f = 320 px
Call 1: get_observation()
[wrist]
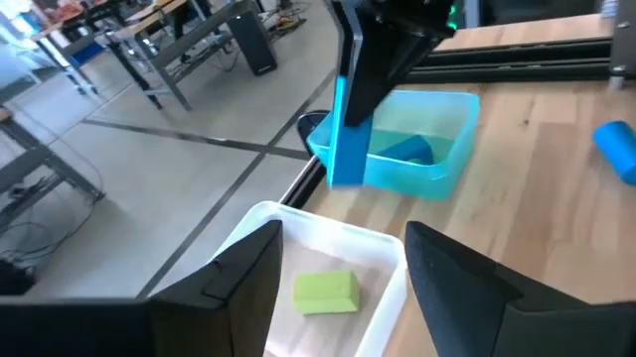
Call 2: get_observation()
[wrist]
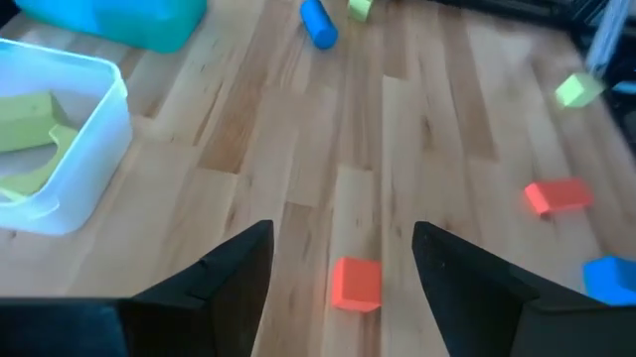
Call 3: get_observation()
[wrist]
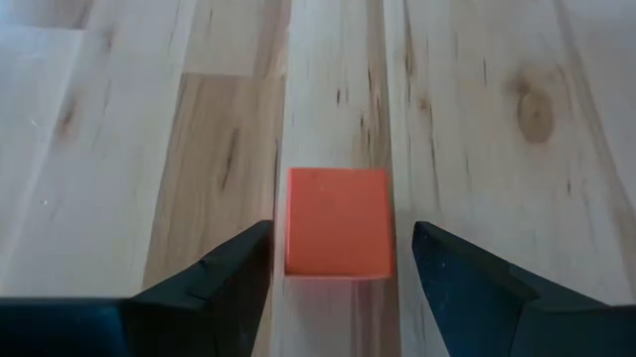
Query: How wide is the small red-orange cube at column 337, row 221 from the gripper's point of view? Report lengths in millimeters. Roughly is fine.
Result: Approximately 30 millimeters
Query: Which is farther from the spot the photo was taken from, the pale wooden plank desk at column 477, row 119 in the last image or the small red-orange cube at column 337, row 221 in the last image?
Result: The pale wooden plank desk
